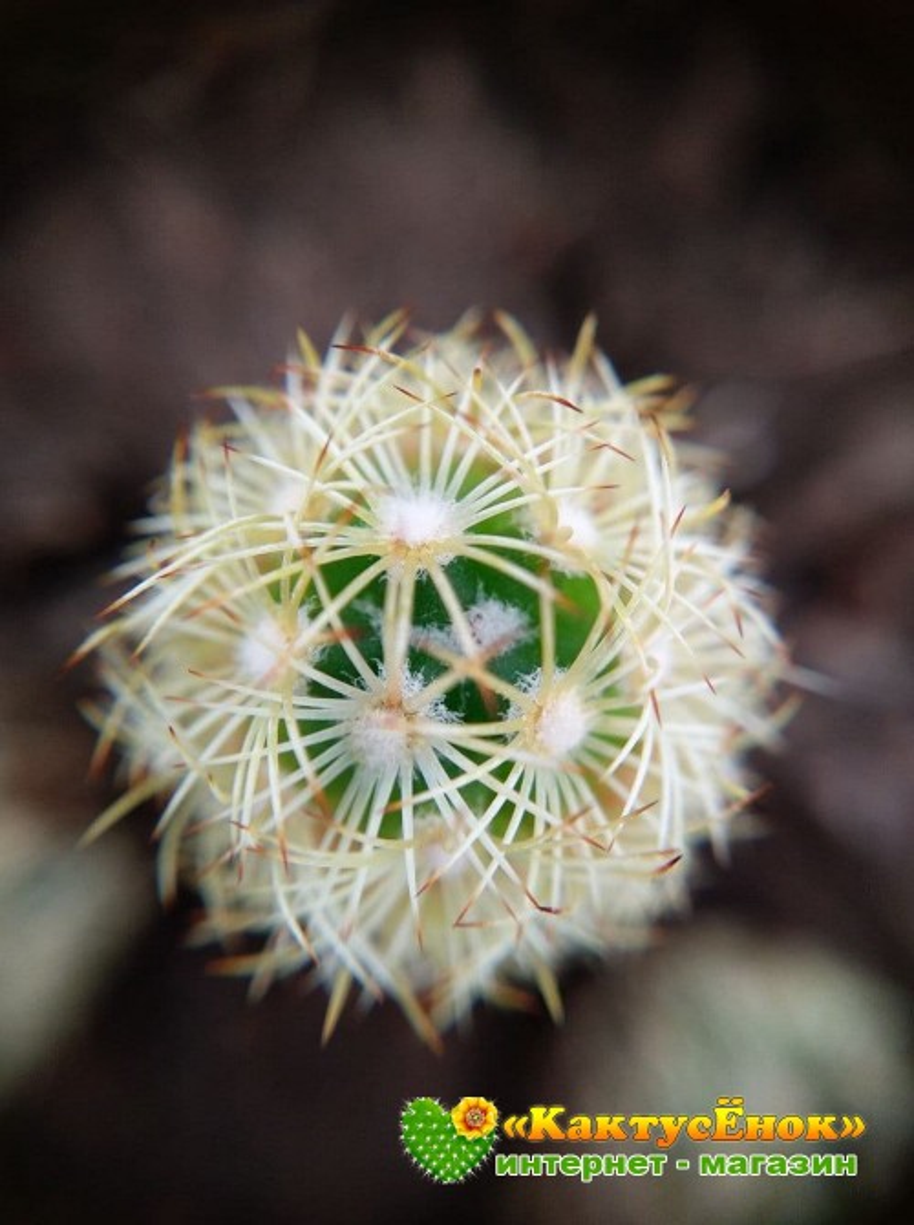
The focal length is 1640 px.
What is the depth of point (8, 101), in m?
0.08
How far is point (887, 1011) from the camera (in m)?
0.08
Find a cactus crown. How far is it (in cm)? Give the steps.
Pixel: (437, 662)
Endpoints: (262, 980), (591, 322)
Apparent size = √((591 − 262)² + (980 − 322)²) = 736 px
Physical size ≈ 2.6 cm
Distance from the camera = focal length × physical size / apparent size = 1640 × 2.6 / 736 = 5.8 cm
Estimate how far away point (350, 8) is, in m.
0.08
